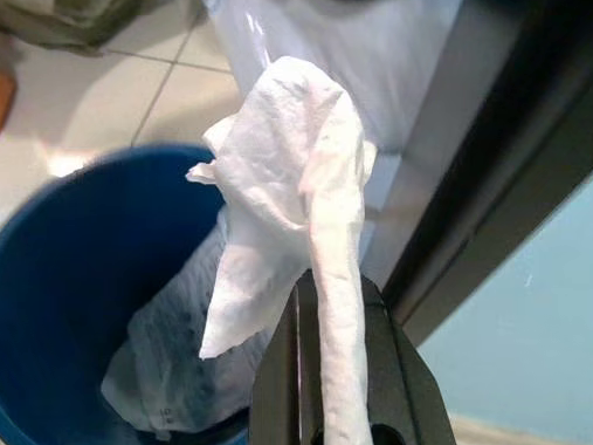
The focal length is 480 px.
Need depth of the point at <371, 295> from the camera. 9.2 cm
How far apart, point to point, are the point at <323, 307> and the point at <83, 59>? 102.3 cm
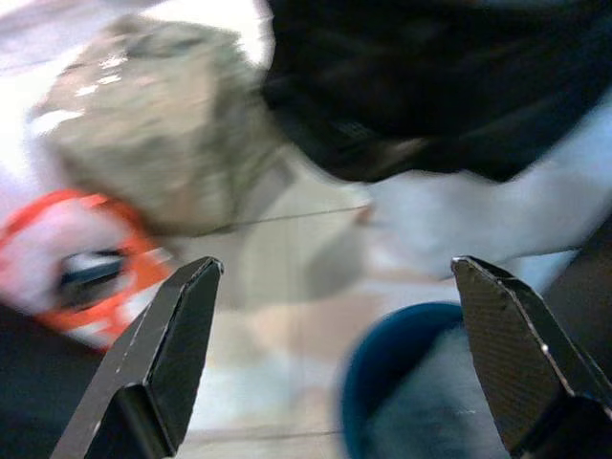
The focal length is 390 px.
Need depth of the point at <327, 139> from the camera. 57.9 cm
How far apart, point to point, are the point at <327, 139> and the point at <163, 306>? 52.2 cm
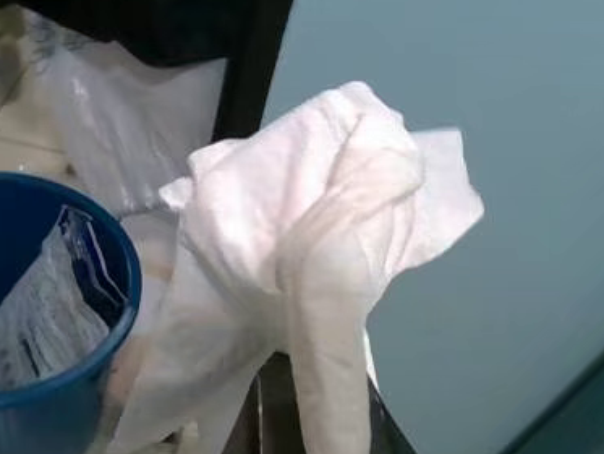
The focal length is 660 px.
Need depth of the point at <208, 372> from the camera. 13.3 cm
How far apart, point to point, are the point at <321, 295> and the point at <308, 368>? 0.9 cm
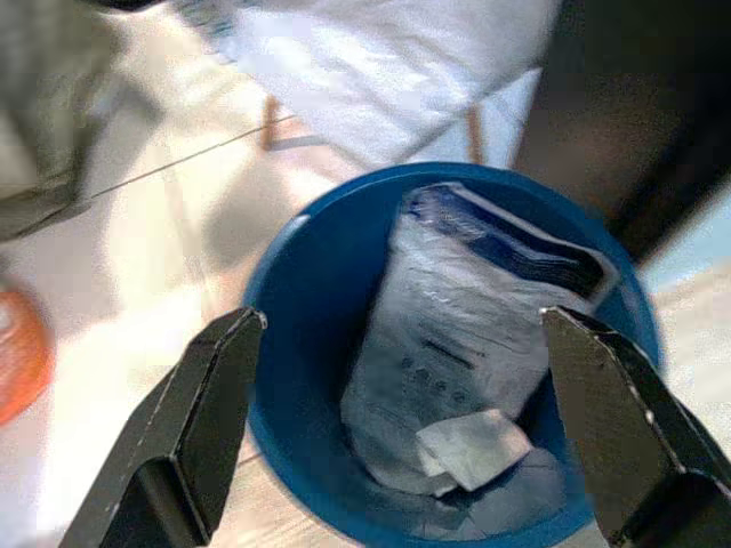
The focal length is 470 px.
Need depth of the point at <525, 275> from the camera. 38.9 cm
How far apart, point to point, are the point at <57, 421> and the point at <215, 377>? 70.9 cm
